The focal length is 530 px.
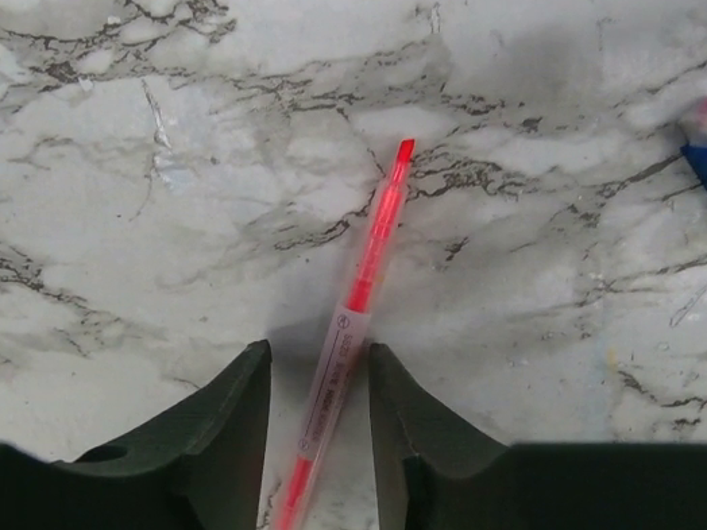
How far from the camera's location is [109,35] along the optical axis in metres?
0.134

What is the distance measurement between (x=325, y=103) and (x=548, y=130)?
5.6cm

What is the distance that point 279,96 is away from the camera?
13.5 centimetres

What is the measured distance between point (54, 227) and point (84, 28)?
54 mm

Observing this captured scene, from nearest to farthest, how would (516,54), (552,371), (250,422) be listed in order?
(250,422) → (516,54) → (552,371)

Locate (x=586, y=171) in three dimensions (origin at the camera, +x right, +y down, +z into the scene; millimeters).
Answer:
(59, -23, 135)

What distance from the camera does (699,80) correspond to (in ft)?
0.420

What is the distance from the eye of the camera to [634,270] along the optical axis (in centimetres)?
14.1

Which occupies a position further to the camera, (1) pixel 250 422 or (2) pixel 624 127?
(2) pixel 624 127

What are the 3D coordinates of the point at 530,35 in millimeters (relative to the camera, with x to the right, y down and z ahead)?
(42, -54, 128)

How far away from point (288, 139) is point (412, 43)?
38 millimetres

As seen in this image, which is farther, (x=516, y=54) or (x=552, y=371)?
(x=552, y=371)

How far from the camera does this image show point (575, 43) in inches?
5.03

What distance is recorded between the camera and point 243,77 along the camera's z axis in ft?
0.441

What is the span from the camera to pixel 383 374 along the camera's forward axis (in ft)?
0.387

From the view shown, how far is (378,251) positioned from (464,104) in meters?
0.042

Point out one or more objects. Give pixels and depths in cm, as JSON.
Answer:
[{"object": "pink pen", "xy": [360, 296], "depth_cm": 14.5}]

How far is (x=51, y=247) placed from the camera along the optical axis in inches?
5.90
